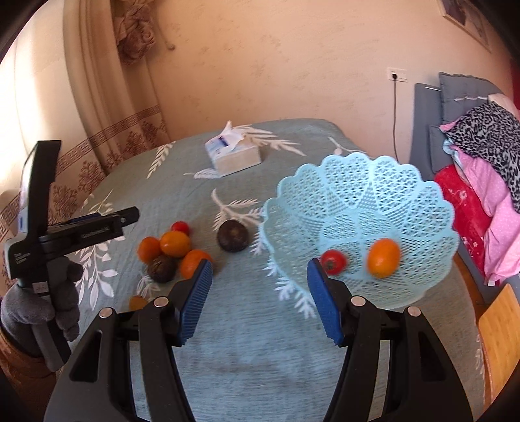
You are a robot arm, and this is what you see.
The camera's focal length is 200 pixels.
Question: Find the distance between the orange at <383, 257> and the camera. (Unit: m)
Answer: 0.158m

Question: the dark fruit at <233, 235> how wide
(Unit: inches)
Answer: 1.5in

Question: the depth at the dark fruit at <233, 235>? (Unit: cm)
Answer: 24.0cm

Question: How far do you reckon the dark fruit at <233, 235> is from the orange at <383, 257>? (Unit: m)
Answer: 0.169m

